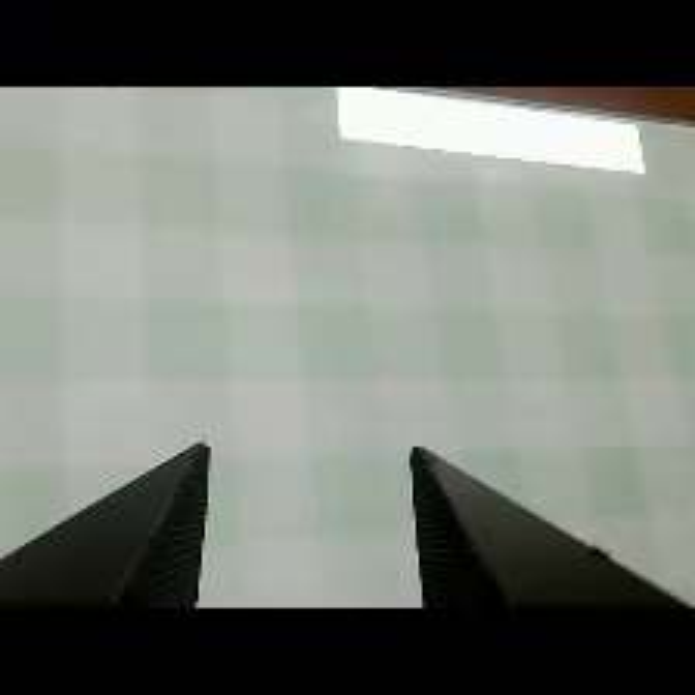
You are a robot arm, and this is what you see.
> The point at (237, 293) is how far from the camera?
371 millimetres
> The point at (693, 252) and the point at (684, 454): distance?
128 millimetres
> How far from the camera would you say the point at (187, 193) is?
376 millimetres
> From where this photo was taken, how far away is the point at (684, 454)?
420 millimetres
> Measure how far the point at (187, 193) and the point at (442, 327) are from each other.
149 millimetres
> I'm trying to tell which is farther from the camera, the point at (321, 231) or the point at (693, 252).
the point at (693, 252)
> Depth estimate for the point at (650, 448), please.
415 millimetres
> How far do you reckon the point at (650, 448) is from the point at (237, 293)?
244 millimetres
